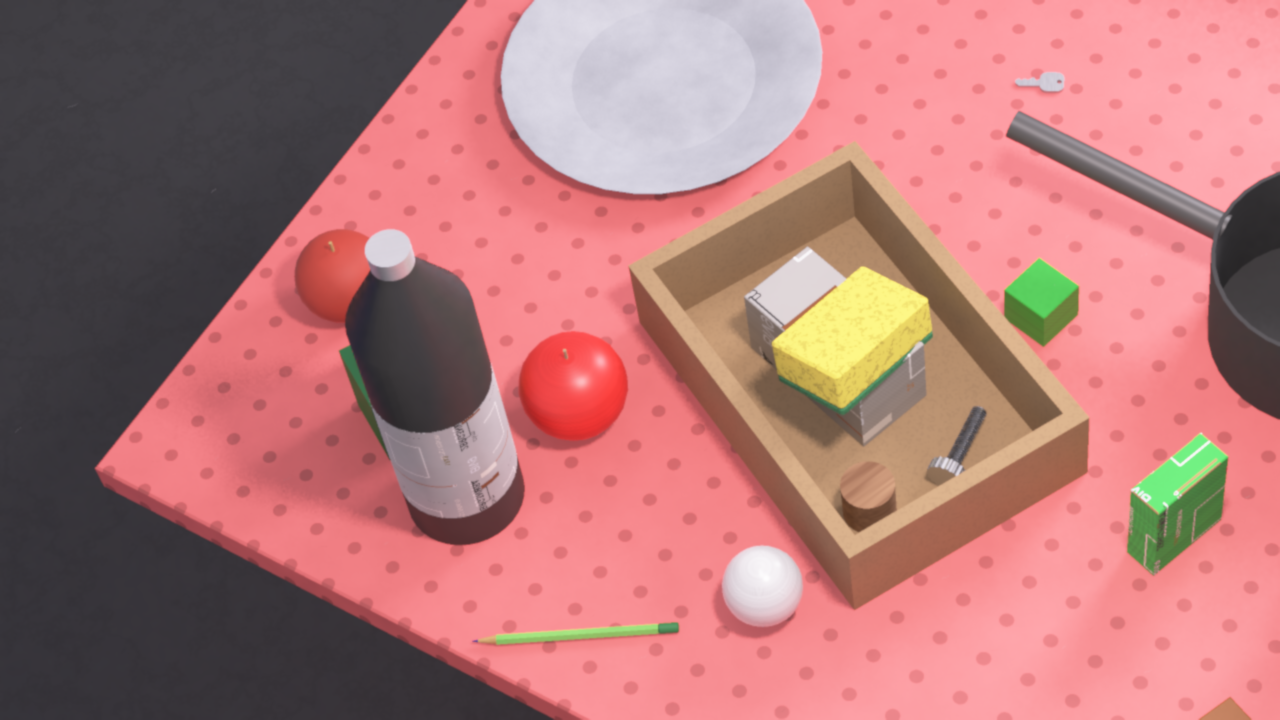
I'm trying to figure out how much farther back the point at x=576, y=47 is than the pencil at x=582, y=633. Any idea? Close to 1.0 feet.
depth from camera for the cube at x=1041, y=302 Close to 6.8 feet.
how far the pencil at x=582, y=633 from the point at x=449, y=6 ~4.9 feet
does the cylinder at x=867, y=494 sit further than 10 feet away from the lens
Answer yes or no. no
Is the point at x=969, y=437 at less than 10 feet from the camera? Answer yes or no. yes
Who's farther from the camera here, the point at x=449, y=6 or the plate at x=659, y=87? The point at x=449, y=6 lies farther out.
how far away is the point at x=1271, y=542 from the camera in this shot It's about 6.5 feet away.
what's the real distance the cube at x=1041, y=302 to the plate at x=659, y=87 About 1.3 feet.
